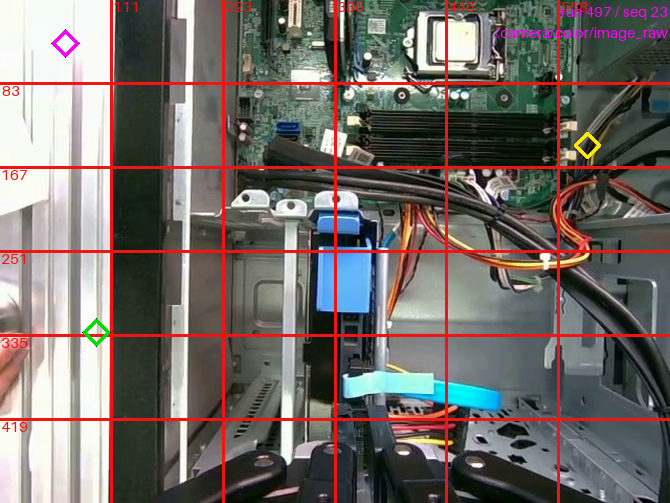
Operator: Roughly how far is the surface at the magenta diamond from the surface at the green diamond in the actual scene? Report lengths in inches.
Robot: 9.1 in
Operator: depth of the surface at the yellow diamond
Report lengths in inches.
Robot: 11.6 in
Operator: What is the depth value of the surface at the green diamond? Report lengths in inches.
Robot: 13.0 in
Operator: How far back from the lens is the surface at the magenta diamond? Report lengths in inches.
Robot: 12.8 in
